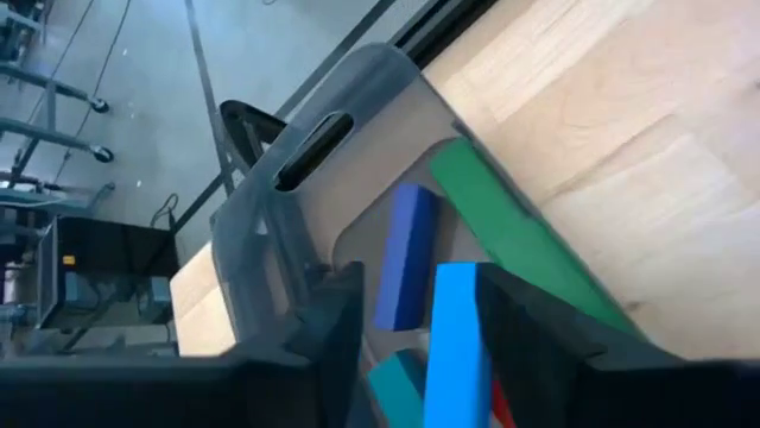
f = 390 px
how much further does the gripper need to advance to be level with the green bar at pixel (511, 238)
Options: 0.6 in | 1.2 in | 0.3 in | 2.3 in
2.3 in
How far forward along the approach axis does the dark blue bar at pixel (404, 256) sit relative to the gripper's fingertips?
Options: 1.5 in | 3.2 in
3.2 in
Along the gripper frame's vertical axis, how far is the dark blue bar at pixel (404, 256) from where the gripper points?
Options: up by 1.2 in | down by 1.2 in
down by 1.2 in
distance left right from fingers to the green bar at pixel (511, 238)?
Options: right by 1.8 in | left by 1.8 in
right by 1.8 in
